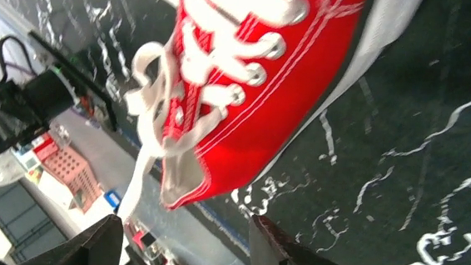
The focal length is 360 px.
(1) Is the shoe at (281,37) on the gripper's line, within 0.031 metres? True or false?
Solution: false
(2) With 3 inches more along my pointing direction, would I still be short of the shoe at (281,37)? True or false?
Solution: false
